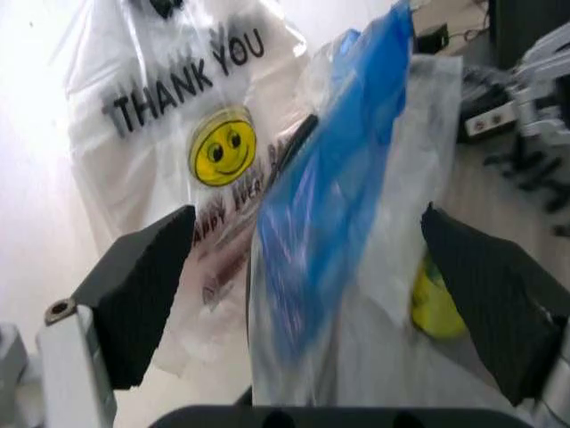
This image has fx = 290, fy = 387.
(1) camera to the spot at pixel column 118, row 25 distance pls
Measure in centimetres.
Solution: I'd say 32.7 cm.
(2) Please report the distance between the lens and the spot at pixel column 70, row 242. Measure in centimetres.
Solution: Its depth is about 36.2 cm.
(3) How far away from the viewer does the spot at pixel column 86, row 58 sit (centimetres)?
Solution: Depth: 30.4 cm.
(4) Given the spot at pixel column 133, row 143 and the spot at pixel column 241, row 117, return the one closer to the camera.
Solution: The spot at pixel column 133, row 143 is closer to the camera.
(5) If I drew a straight line from the spot at pixel column 118, row 25 to the spot at pixel column 100, row 238, how long would it be (centimetres)?
Solution: It comes to 18.2 cm.
(6) Any idea how far the spot at pixel column 86, row 58 is from the spot at pixel column 241, row 117 (centimetres)?
Solution: It comes to 19.1 cm.
